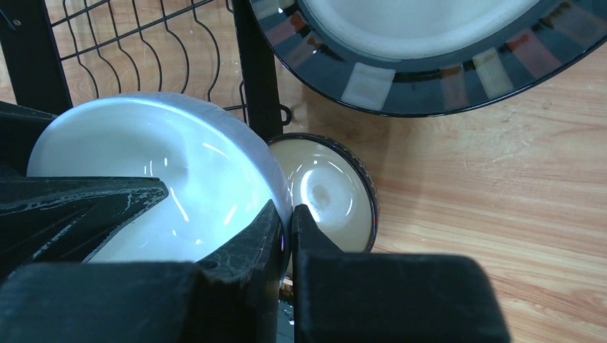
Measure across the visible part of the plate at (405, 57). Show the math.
True size: about 15.5 cm
Opposite edges: (280, 58), (579, 58)
Size in pixels = 579 - 280 = 299 px
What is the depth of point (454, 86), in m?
0.165
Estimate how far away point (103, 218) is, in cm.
14.4
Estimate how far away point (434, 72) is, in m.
0.171
